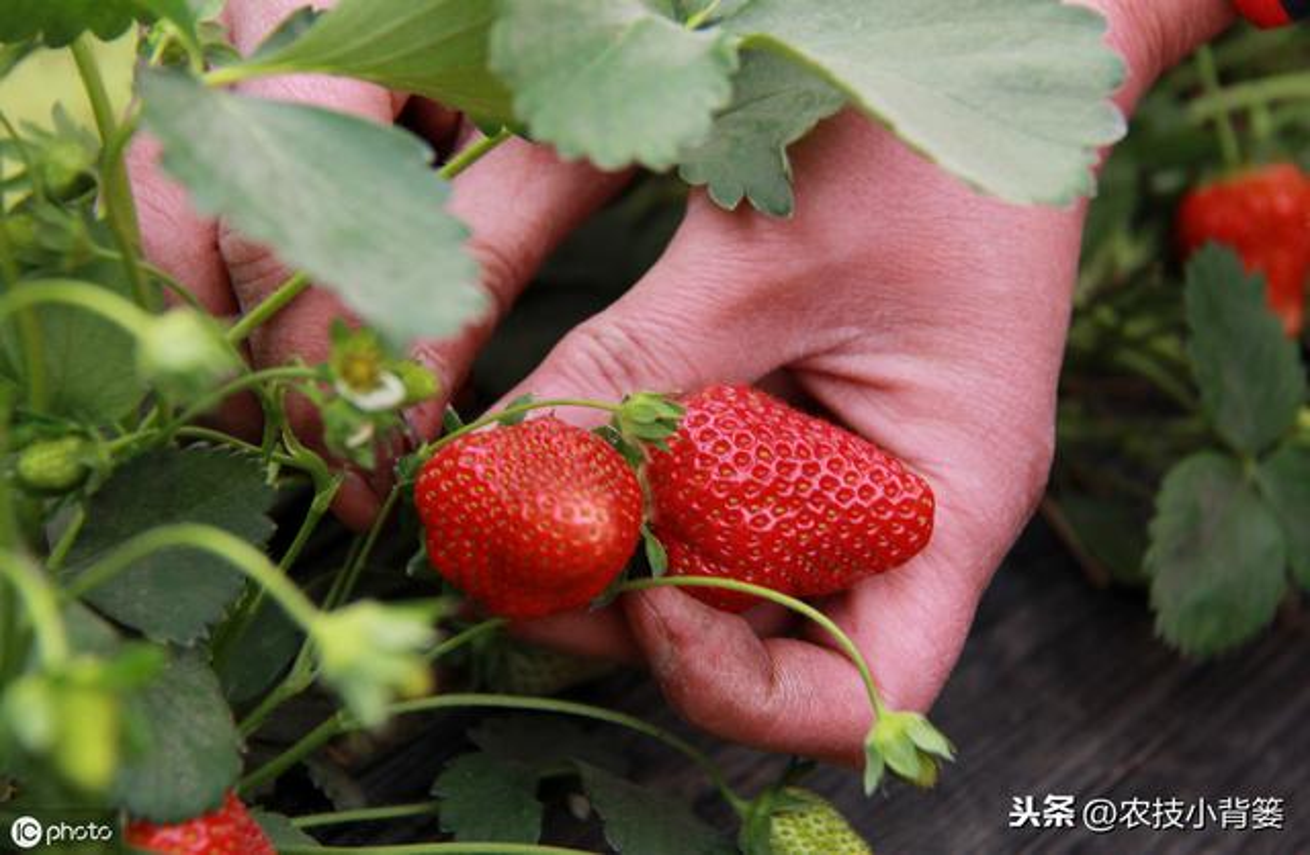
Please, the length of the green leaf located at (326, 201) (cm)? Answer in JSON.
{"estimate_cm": 6}
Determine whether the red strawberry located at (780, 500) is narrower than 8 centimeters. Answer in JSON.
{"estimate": true}
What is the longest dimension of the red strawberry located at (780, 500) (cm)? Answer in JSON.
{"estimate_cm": 5}
